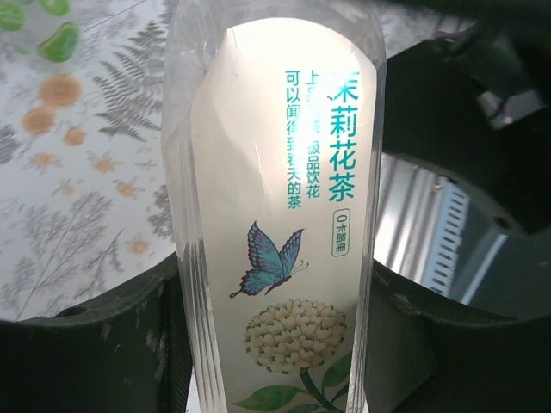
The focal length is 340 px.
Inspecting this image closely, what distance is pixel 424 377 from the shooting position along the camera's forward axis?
64 mm

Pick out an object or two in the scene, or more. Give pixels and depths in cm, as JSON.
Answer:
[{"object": "bottle", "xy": [275, 164], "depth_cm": 7.5}]

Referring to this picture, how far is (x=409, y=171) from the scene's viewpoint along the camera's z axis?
43.5 centimetres

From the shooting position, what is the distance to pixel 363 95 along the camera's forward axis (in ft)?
0.243

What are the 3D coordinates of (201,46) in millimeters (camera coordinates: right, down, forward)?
(-15, -34, 71)

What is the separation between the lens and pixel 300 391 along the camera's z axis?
3.92 inches

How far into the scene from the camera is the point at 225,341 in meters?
0.091

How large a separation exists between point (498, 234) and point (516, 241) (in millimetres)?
30

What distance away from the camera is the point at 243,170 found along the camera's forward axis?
2.97 inches

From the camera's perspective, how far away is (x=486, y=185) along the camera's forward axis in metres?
0.147

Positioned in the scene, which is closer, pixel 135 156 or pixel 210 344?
pixel 210 344

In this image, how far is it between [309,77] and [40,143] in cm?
37.1

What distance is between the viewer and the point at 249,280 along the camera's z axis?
8.4 centimetres

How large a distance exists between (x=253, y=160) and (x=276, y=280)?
0.031 meters

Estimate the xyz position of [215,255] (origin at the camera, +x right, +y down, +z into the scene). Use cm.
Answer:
(-1.4, 1.2, 8.3)

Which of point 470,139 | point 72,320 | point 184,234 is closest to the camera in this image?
point 72,320

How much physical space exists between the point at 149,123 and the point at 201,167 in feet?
1.091

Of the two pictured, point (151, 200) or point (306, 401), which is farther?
point (151, 200)
